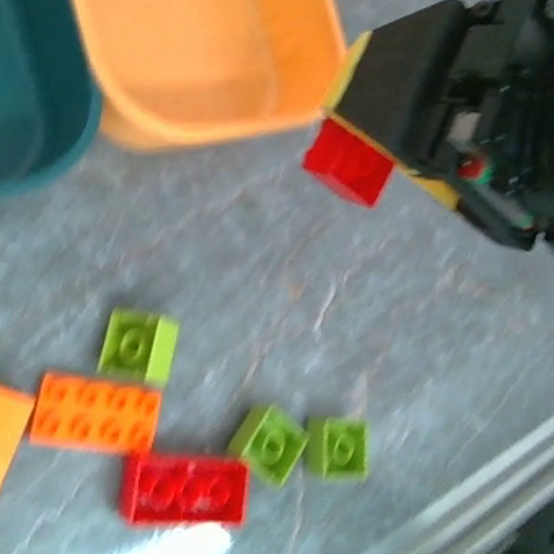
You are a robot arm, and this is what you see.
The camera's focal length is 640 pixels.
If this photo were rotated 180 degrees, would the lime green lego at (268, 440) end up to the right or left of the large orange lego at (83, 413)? Left
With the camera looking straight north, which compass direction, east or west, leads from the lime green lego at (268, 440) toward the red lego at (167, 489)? West
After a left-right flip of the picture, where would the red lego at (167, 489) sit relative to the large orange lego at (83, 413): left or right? Left
